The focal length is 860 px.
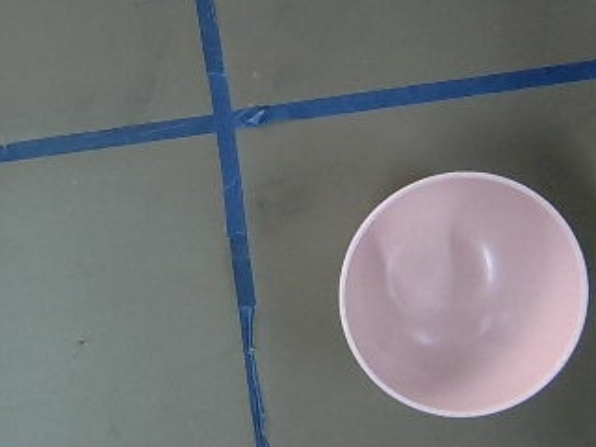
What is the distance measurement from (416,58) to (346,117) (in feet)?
0.16

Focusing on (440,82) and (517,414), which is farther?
(517,414)

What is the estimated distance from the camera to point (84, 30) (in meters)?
0.44

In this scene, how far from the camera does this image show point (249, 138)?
0.46 meters

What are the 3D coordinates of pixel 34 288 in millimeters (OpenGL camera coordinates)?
(-142, -35, -457)

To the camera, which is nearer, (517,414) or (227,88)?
(227,88)

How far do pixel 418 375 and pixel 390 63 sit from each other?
0.533 feet

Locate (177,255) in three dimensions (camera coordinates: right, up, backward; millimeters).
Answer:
(-65, -17, -462)

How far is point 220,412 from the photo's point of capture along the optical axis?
47.6cm

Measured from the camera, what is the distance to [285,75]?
17.87 inches

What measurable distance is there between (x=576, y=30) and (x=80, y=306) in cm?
30.2

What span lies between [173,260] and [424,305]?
137mm

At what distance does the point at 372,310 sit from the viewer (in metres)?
0.46

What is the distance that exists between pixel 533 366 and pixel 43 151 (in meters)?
0.27

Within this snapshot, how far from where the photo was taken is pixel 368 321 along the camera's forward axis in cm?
46.0

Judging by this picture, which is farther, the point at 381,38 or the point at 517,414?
the point at 517,414

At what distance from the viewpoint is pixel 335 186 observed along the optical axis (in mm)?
466

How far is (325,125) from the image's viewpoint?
0.46 m

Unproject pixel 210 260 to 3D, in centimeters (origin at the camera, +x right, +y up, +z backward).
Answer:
(-4.7, -2.0, -46.4)

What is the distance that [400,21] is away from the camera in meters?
0.46
